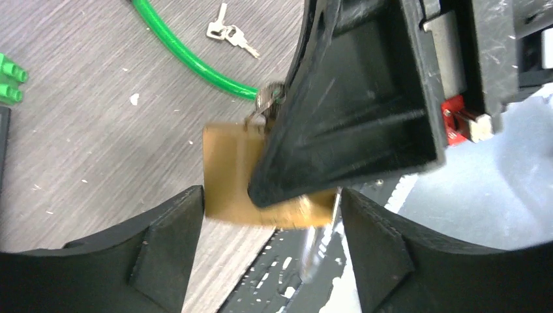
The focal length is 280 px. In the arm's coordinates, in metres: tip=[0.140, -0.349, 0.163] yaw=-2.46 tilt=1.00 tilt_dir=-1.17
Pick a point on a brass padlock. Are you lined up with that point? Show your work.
Brass padlock: at (233, 140)
Spot straight below the gripper: (270, 192)
Offset right in the picture ~ -0.026 m
Offset up in the picture ~ 0.024 m
Picture right, in the arm's axes = (cos(yaw), sin(yaw)) = (cos(-2.46), sin(-2.46)) = (-0.777, -0.630)
Picture up, in the arm's axes = (-sin(yaw), cos(yaw)) = (0.630, -0.777)
Move = offset right * picture right + offset up * picture up = -0.026 * (-0.777, -0.630) + 0.024 * (0.630, -0.777) = (0.035, -0.002) m
Goal = tip + move = (0.140, -0.349) + (0.035, -0.002) = (0.175, -0.351) m
Length of the move = sqrt(0.035**2 + (-0.002)**2) = 0.035 m
Lined up (within 0.02 m)? 0.035 >= 0.02, so no
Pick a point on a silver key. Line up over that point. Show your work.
Silver key: at (235, 37)
Spot straight below the gripper: (270, 192)
Offset right in the picture ~ 0.015 m, ignoring height (the point only appears left of the landing spot because of the viewpoint)
Offset up in the picture ~ 0.152 m
Picture right, in the arm's axes = (cos(yaw), sin(yaw)) = (cos(-2.46), sin(-2.46)) = (-0.777, -0.630)
Picture up, in the arm's axes = (-sin(yaw), cos(yaw)) = (0.630, -0.777)
Move = offset right * picture right + offset up * picture up = 0.015 * (-0.777, -0.630) + 0.152 * (0.630, -0.777) = (0.084, -0.128) m
Goal = tip + move = (0.140, -0.349) + (0.084, -0.128) = (0.224, -0.477) m
Length of the move = sqrt(0.084**2 + (-0.128)**2) = 0.153 m
Lined up before moving (within 0.02 m)? 0.153 >= 0.02, so no
